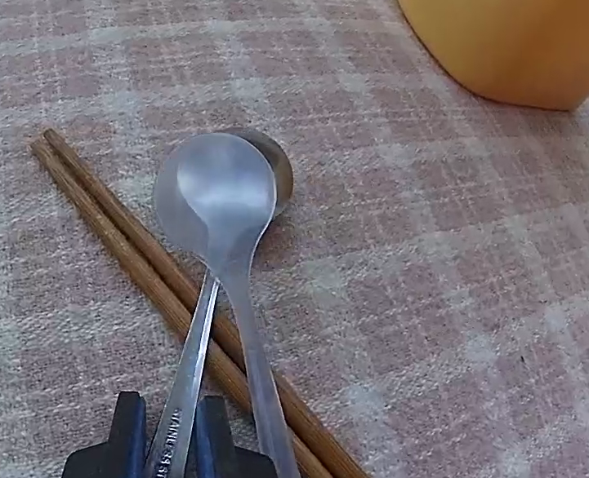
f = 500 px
The range from the camera to point (189, 309) is 13.3 cm.
The steel spoon at (212, 212) appears at a camera distance of 14.4 cm.
The nearer to the camera, of point (480, 54) and point (275, 165), is point (275, 165).
